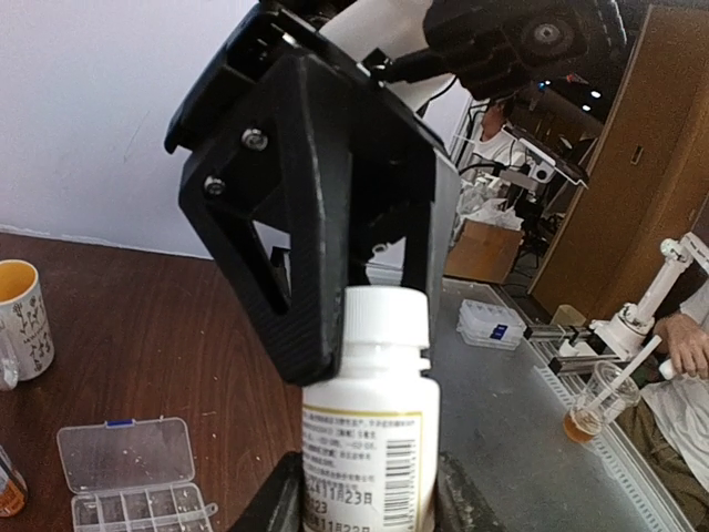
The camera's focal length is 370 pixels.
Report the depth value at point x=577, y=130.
roughly 333.4 centimetres
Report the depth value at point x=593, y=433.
roughly 50.3 centimetres
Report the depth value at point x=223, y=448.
roughly 35.5 centimetres
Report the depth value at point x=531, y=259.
roughly 376.7 centimetres
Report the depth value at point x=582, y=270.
roughly 250.0 centimetres
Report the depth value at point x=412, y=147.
roughly 12.4 centimetres
